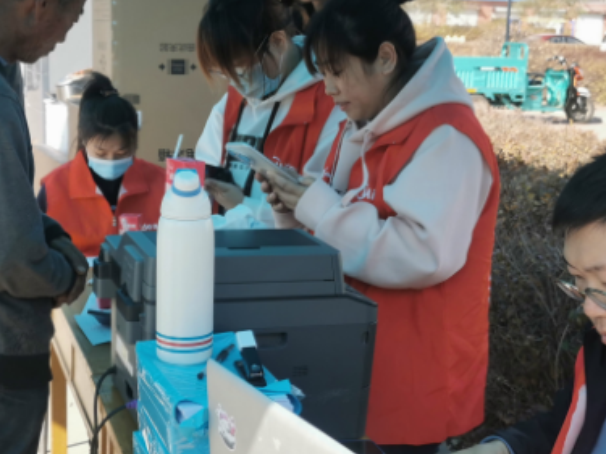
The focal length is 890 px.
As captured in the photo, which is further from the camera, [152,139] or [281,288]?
[152,139]

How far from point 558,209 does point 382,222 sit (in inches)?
22.7

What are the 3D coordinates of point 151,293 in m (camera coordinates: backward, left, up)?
(-1.56, 0.26, -0.11)

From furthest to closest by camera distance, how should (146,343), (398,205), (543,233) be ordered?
(543,233), (398,205), (146,343)

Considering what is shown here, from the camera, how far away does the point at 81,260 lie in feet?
6.87

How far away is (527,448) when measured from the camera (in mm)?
1582

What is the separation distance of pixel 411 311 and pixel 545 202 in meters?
2.47

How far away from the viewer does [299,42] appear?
2.58 meters

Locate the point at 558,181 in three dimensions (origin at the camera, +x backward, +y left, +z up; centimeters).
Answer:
(-466, -136, 24)

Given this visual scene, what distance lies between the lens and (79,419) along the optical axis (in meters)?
4.14

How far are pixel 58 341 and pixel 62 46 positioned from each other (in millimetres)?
4638

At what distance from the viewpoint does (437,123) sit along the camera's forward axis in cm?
187

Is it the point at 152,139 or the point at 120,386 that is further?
the point at 152,139

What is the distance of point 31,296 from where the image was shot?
6.56 ft

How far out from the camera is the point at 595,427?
146 centimetres

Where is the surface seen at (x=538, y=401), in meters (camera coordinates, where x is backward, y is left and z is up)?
(-3.23, -0.87, -0.65)

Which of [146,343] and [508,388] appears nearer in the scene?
[146,343]

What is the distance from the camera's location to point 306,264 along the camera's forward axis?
156cm

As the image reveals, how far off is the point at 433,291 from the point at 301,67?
87 cm

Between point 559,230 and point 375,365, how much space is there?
72 centimetres

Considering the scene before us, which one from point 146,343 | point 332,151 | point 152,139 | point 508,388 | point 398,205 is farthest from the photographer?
point 152,139

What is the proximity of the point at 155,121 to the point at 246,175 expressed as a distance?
3.01m

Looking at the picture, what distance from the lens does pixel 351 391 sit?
5.24 feet
